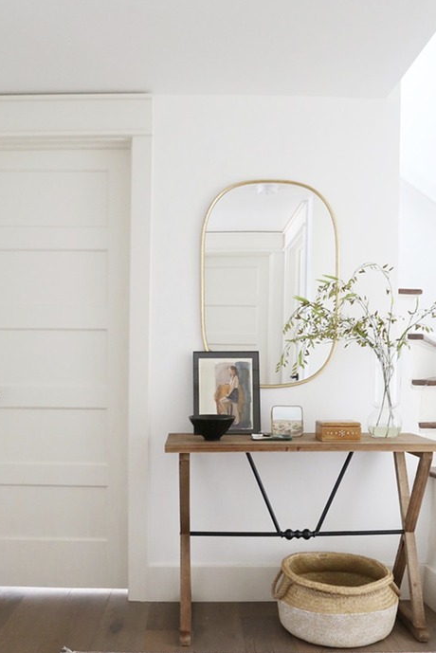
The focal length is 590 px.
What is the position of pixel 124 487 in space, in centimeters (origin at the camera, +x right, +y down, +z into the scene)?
(-44, 77, 272)

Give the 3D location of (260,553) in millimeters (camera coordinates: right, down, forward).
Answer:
(200, 1064, 2665)

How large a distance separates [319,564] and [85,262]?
175 centimetres

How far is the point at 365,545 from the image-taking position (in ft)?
8.88

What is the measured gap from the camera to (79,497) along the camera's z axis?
272 cm

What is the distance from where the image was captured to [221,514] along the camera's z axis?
8.74ft

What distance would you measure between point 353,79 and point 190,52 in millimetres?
704

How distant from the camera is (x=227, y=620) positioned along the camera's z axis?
7.90ft

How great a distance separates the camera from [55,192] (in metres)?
2.83

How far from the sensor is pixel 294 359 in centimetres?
269

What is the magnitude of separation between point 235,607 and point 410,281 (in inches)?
94.9

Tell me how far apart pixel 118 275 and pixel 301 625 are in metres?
1.72

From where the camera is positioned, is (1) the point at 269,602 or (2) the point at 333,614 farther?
(1) the point at 269,602

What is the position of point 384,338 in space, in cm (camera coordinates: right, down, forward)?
(74, 6, 270)

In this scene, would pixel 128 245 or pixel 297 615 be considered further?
pixel 128 245

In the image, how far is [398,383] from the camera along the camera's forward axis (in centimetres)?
273

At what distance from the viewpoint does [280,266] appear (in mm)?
2728

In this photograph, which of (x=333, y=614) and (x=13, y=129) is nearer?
(x=333, y=614)

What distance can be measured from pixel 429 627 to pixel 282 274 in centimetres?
164

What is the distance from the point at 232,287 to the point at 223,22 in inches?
39.4

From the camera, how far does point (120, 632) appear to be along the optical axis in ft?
7.41
